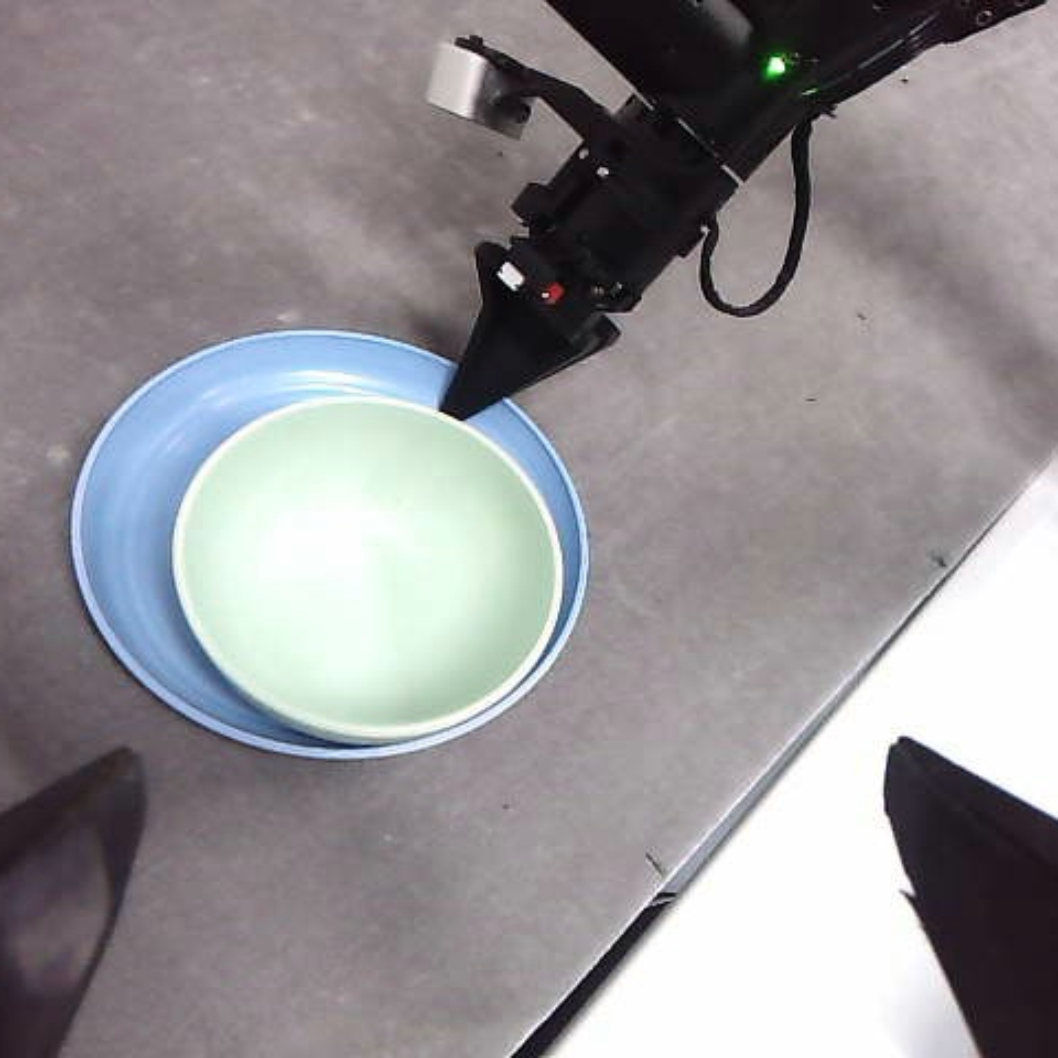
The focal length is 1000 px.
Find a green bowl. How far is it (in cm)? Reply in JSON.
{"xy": [366, 552], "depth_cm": 41.5}
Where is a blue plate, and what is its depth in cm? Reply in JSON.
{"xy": [157, 439], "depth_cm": 41.1}
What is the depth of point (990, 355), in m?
0.58
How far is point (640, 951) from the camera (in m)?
0.36
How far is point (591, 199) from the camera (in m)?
0.39
